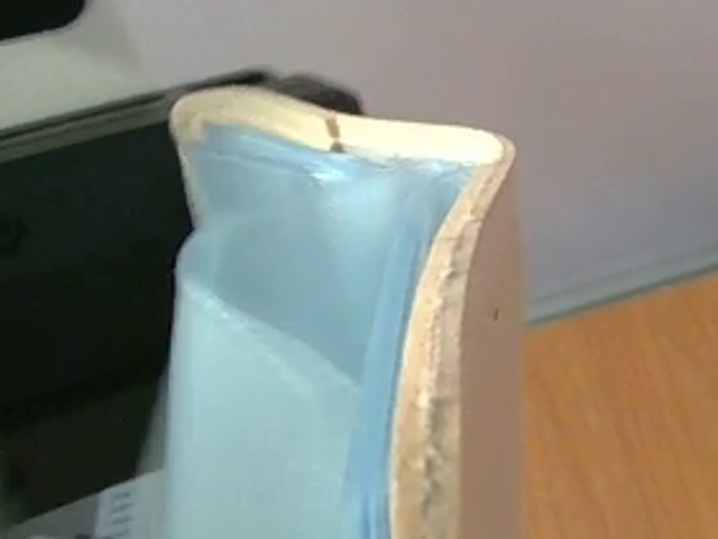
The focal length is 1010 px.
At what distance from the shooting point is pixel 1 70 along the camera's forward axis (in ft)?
0.55

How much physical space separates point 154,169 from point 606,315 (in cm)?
52.6

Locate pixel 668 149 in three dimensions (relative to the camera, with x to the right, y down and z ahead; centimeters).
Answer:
(20.8, -8.0, 67.0)

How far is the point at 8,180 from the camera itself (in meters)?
0.16

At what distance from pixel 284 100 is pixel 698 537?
1.410ft

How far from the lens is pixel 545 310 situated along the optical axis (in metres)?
0.72

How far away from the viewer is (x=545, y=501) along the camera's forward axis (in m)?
0.57

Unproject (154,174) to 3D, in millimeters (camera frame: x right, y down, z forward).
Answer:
(-35, -16, 175)

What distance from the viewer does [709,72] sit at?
0.64m

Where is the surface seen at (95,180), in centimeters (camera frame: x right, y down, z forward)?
(-4.3, -1.5, 17.0)

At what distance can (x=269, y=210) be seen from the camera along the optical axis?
17.0 cm

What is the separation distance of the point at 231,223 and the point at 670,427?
45.8 centimetres

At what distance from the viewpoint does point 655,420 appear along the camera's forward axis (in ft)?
1.91

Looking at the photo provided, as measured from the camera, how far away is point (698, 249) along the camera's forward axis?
28.42 inches

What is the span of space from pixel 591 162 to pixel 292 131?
0.54m

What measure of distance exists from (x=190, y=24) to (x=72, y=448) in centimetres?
45.1

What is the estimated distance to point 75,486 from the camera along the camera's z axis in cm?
19.2
